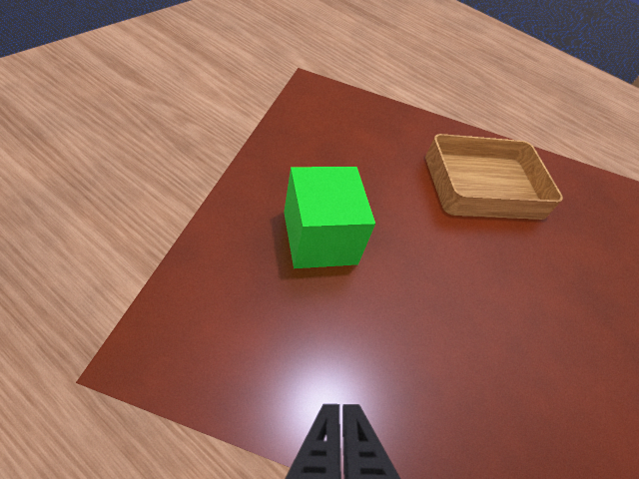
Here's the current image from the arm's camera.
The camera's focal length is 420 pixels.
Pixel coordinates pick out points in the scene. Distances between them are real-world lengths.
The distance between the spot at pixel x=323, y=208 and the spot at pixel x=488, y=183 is 209 mm.
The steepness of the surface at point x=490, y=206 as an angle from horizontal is 90 deg.
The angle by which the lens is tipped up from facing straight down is 39 deg.
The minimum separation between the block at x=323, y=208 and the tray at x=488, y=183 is 96 mm.
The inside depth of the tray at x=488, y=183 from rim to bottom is 23 mm.
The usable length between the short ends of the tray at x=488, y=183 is 104 mm.
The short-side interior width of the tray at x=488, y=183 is 80 mm.
